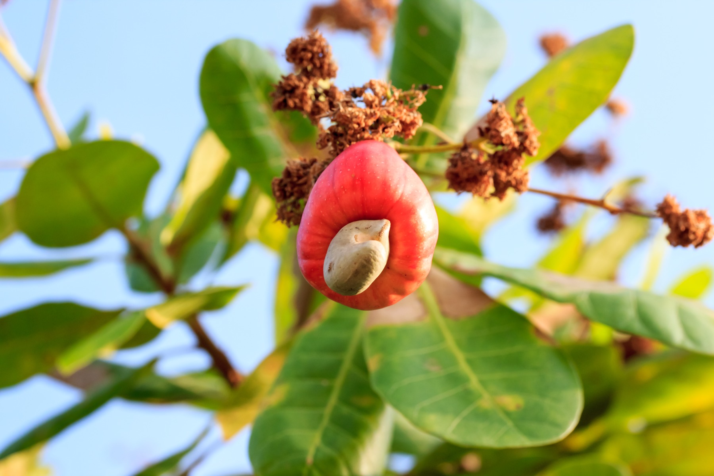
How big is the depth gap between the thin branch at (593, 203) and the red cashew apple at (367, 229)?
approximately 3.4 inches

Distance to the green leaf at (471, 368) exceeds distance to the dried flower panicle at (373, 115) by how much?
approximately 3.4 inches

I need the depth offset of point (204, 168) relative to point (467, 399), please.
approximately 6.6 inches

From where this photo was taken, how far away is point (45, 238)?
approximately 20.6 inches

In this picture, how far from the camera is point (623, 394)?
approximately 20.8 inches

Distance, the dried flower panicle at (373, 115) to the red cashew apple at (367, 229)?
approximately 1.9 inches

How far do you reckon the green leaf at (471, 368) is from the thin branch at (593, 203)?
approximately 3.6 inches

